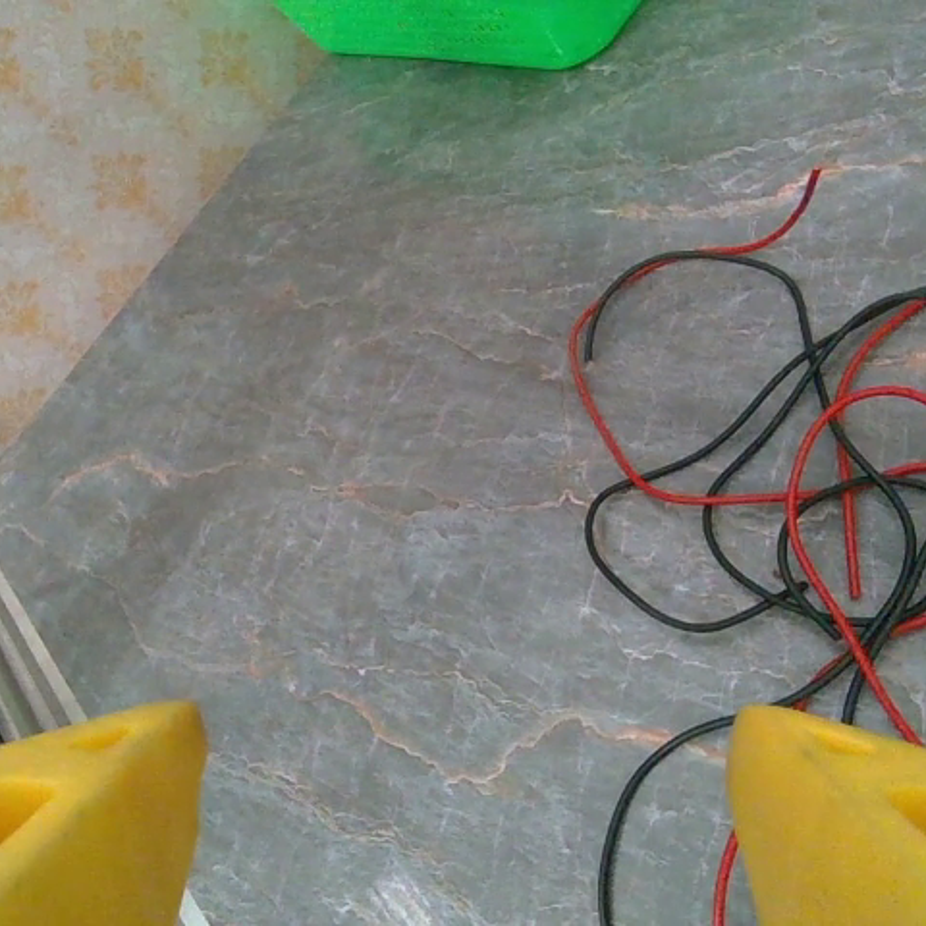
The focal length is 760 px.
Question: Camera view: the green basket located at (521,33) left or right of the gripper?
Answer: right

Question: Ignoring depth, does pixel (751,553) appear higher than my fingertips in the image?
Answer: yes

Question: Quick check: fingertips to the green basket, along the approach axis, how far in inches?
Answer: 17.1 in

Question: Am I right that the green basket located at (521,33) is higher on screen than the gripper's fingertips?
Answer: yes

